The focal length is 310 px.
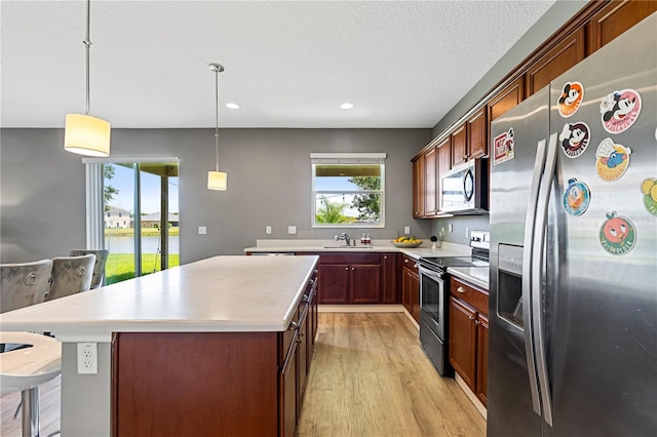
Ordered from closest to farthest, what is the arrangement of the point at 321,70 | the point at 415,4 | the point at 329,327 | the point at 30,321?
the point at 30,321
the point at 415,4
the point at 321,70
the point at 329,327

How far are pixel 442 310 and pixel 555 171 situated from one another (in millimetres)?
1587

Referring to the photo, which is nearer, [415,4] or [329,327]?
[415,4]

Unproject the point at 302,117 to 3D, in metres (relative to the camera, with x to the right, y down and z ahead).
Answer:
(-0.37, -1.42, 4.29)

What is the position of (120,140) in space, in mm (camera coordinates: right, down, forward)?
(-3269, -1235, 4797)

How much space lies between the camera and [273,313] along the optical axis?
1.11 metres

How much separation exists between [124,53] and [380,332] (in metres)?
3.67

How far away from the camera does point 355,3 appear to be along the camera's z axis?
2043 mm

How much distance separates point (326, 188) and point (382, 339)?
8.14 ft

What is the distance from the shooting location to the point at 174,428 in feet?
3.48

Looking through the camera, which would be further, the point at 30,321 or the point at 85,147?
the point at 85,147

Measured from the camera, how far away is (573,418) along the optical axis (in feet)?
3.25

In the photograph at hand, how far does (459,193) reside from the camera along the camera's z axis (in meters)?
2.97

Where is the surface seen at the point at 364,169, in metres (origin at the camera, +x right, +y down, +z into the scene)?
(0.59, -0.78, 4.90)

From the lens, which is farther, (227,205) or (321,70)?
(227,205)

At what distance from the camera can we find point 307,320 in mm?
2045

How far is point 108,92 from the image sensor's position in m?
3.46

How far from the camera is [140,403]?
1.07 m

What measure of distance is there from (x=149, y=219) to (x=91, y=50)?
9.76ft

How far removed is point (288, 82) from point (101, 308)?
270cm

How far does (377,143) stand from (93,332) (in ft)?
14.4

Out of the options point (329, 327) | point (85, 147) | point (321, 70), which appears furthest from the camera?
point (329, 327)

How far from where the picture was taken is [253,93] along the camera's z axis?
3.48 m
